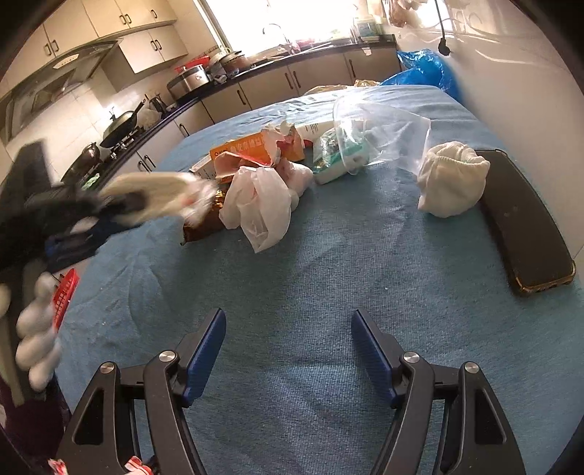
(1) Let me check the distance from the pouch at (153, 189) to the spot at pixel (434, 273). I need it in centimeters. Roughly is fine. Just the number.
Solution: 23
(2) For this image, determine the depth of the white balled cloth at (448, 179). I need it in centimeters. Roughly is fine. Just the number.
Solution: 12
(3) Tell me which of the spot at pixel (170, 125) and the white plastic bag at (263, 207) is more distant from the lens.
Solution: spot at pixel (170, 125)
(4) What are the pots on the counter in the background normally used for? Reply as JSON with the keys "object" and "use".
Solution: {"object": "pot", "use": "cooking food"}
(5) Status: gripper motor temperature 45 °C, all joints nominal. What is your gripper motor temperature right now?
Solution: 45 °C
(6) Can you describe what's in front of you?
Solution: I'm looking across a table with a blue covering, where crumpled white material, orange and brown packaging and a clear plastic piece are gathered toward the far side, with a dark flat object at the right. Behind it is a kitchen counter with cabinets, pots and a window. Dark gripper fingers are visible along the bottom edge, and a blurred dark mechanical part is at the left.
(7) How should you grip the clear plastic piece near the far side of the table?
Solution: Gently, by an edge, without crushing it.
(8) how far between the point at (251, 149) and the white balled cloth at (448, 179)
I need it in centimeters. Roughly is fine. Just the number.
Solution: 20
